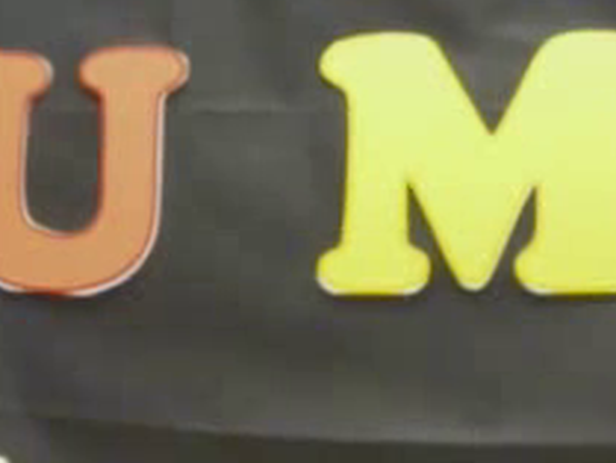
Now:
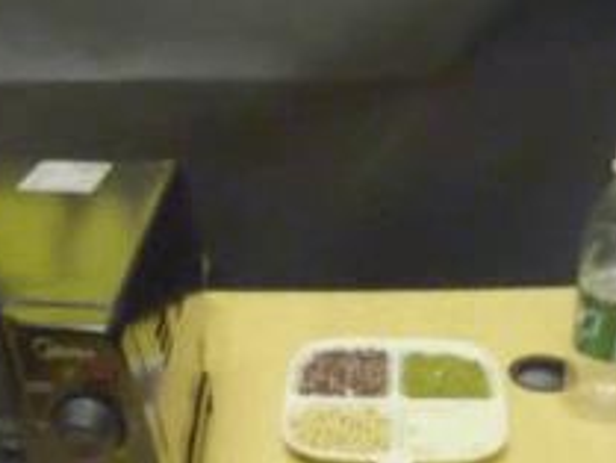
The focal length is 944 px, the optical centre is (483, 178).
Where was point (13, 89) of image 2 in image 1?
[395, 447]
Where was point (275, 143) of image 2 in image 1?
out of view
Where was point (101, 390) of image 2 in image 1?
out of view
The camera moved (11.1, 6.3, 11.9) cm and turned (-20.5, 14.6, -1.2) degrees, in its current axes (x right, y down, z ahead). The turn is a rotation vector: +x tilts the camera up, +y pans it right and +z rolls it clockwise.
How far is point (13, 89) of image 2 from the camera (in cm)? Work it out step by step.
Same point in image 1: (395, 447)
Lens distortion: too large to triangulate
Depth ≈ 79.8 cm
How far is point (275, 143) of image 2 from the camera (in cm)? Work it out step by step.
Same point in image 1: out of view, so can't triangulate
Depth ≈ 86.6 cm
